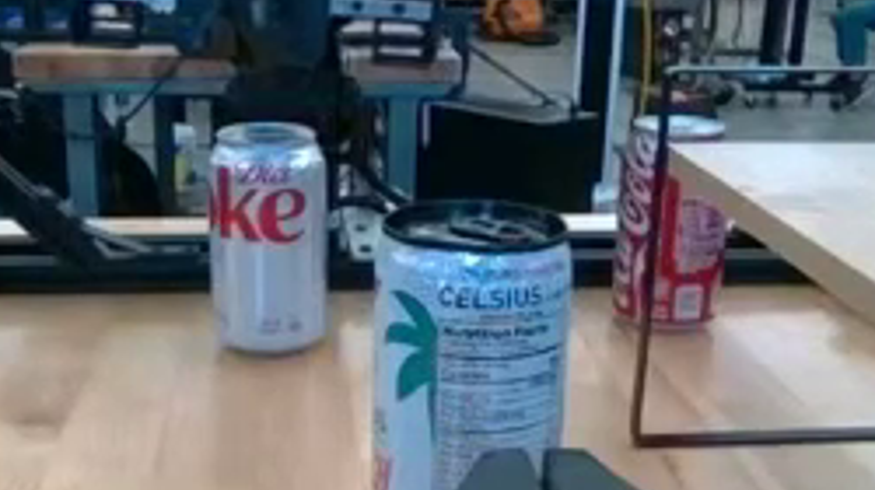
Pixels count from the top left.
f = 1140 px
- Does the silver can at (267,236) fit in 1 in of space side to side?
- no
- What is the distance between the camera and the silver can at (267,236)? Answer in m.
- 0.615 m.
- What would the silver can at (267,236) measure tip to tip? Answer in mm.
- I'd say 128 mm.
